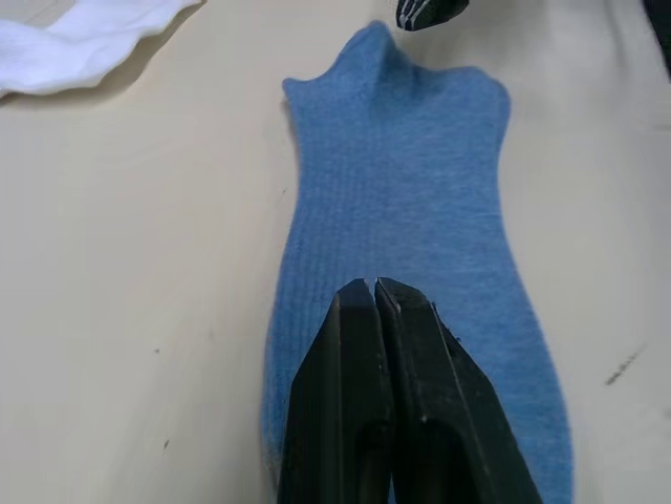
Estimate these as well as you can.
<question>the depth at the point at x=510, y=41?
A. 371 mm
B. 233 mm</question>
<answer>B. 233 mm</answer>
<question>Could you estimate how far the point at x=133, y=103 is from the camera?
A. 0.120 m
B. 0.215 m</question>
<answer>B. 0.215 m</answer>
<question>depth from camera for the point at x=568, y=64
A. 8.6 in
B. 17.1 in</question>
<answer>A. 8.6 in</answer>
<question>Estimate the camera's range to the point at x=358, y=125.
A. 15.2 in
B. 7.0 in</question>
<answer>B. 7.0 in</answer>
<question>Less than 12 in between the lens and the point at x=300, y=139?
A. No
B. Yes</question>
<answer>B. Yes</answer>
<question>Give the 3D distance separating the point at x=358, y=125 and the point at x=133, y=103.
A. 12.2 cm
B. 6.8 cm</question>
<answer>A. 12.2 cm</answer>
